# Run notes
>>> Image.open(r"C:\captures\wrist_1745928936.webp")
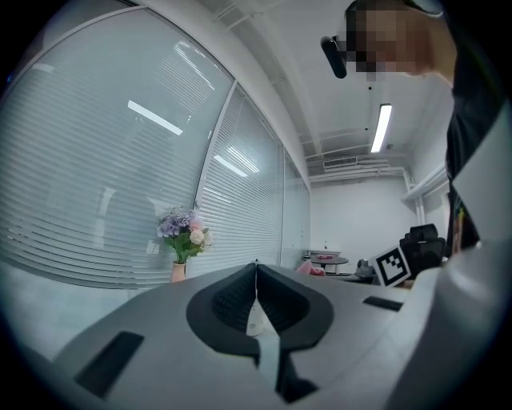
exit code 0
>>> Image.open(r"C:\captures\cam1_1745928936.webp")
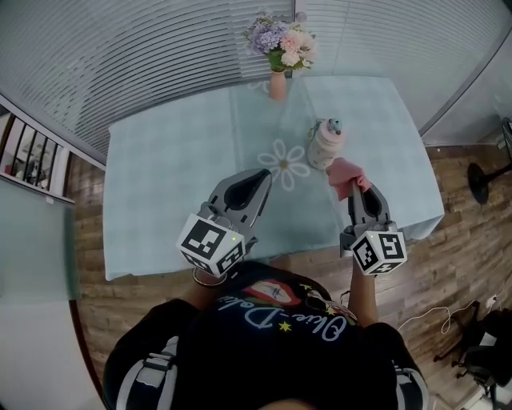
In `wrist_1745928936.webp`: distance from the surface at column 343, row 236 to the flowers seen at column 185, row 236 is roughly 3.50 m
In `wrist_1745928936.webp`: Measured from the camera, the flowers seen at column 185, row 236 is 0.35 m away.
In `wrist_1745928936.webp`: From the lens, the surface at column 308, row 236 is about 2.97 m away.
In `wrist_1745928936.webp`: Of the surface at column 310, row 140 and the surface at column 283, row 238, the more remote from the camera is the surface at column 310, row 140.
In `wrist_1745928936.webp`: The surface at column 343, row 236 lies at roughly 2.68 m from the camera.
